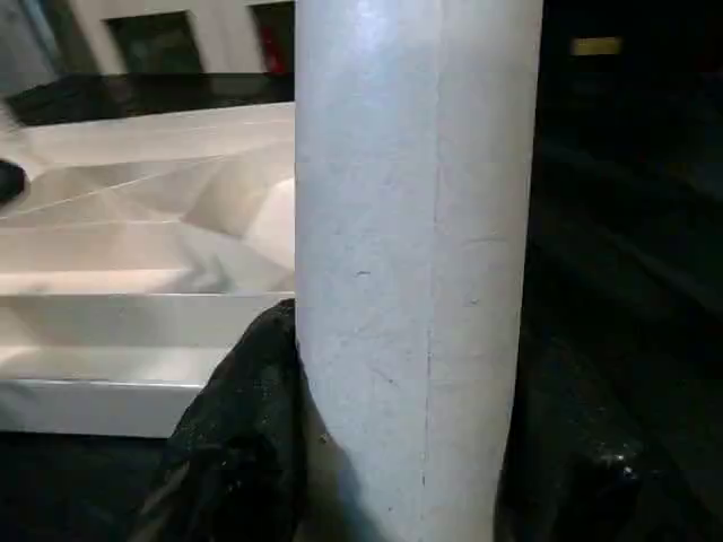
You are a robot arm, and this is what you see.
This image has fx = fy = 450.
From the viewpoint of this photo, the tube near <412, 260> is 7 centimetres away.
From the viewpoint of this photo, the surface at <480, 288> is 7 centimetres away.
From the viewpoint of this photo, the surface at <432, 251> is 7 centimetres away.
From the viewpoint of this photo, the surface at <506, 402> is 8 centimetres away.
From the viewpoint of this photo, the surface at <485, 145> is 6 centimetres away.
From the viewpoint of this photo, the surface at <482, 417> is 7 centimetres away.
